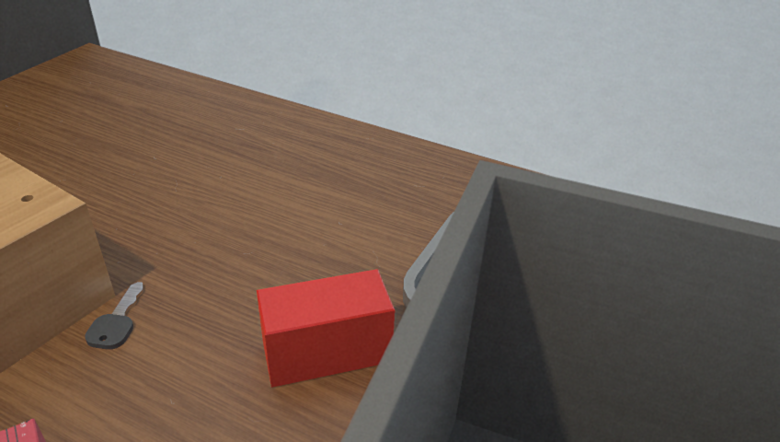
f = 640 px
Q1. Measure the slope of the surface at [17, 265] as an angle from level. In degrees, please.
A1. 90

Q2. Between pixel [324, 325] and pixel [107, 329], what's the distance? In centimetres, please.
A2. 12.3

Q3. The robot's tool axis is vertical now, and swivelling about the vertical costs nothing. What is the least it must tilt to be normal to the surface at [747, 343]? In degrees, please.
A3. 90

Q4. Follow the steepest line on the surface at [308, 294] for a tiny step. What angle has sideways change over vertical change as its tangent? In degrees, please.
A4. 90

